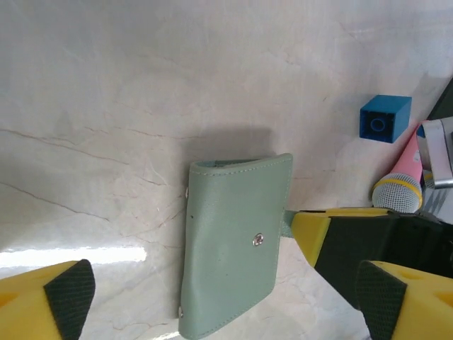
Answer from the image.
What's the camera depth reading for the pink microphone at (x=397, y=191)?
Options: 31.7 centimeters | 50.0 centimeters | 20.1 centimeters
31.7 centimeters
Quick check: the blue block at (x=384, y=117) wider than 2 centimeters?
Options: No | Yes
Yes
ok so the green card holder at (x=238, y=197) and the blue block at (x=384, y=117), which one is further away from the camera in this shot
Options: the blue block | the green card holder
the blue block
